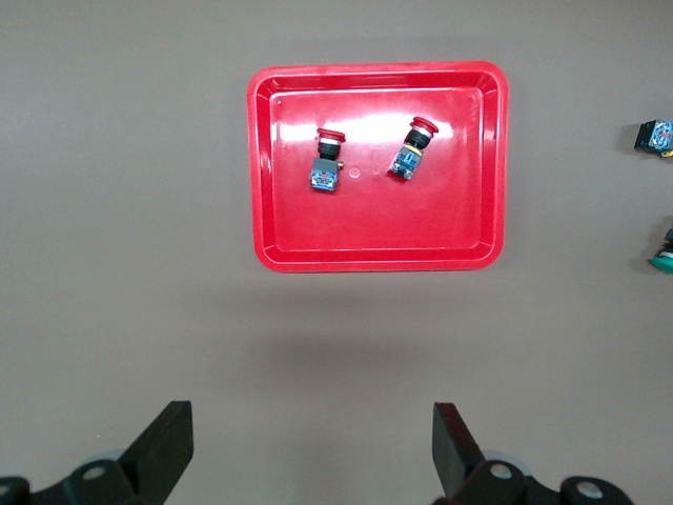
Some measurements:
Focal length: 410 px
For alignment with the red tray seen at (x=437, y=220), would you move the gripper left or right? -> right
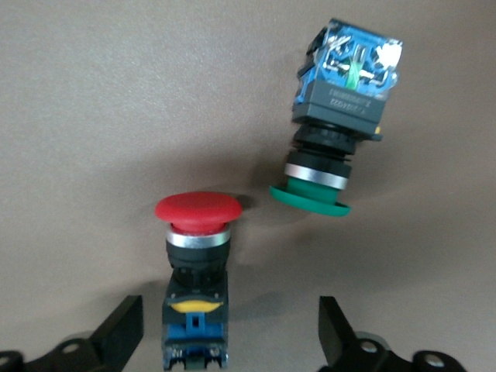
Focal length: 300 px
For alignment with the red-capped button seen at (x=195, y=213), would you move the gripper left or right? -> left
